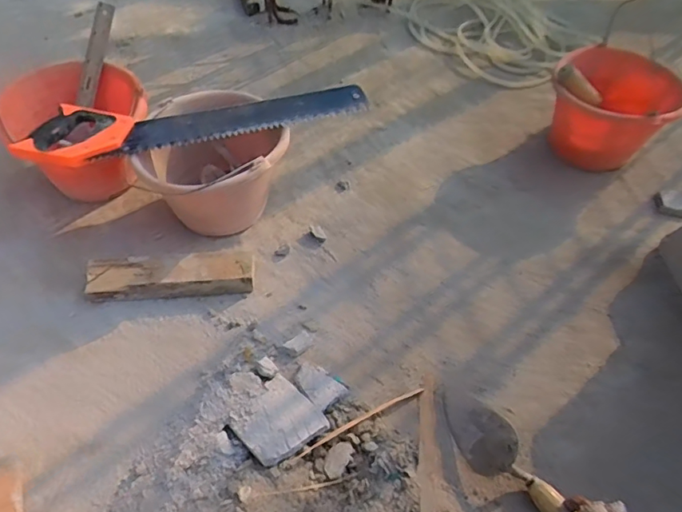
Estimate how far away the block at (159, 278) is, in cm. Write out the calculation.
Endpoints: (85, 281), (254, 271)
True size ~ 27.6 cm
Size in pixels = sqrt((254 - 85)**2 + (281 - 271)**2) = 169 px
Focal length ~ 520 px
Distance from the camera = focal length * true size / size in pixels = 520 * 27.6 / 169 = 84.9 cm
